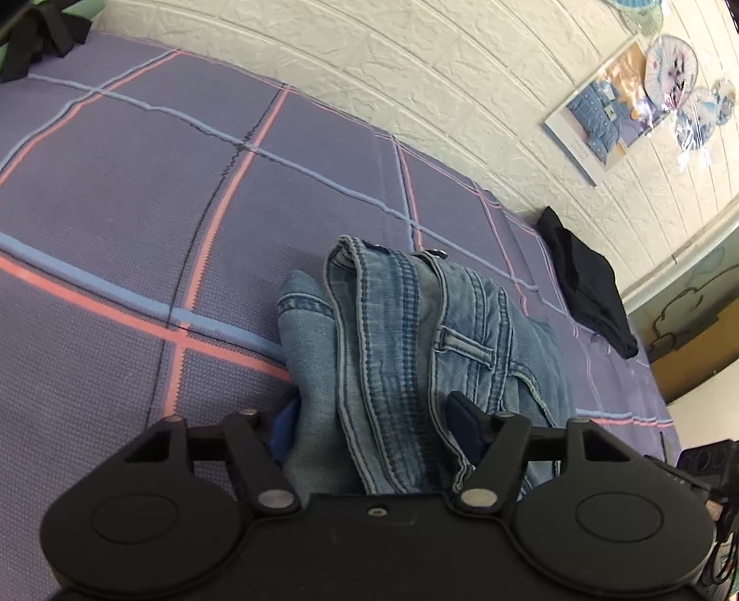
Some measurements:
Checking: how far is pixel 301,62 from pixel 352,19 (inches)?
3.5 inches.
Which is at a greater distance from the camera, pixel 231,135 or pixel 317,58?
Pixel 317,58.
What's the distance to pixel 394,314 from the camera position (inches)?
6.1 inches.
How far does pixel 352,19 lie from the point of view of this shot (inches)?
12.2 inches.
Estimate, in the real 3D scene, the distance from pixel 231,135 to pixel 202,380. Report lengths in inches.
7.6 inches.
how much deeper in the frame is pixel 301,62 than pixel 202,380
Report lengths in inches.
9.0 inches.
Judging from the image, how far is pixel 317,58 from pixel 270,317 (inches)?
15.1 inches.
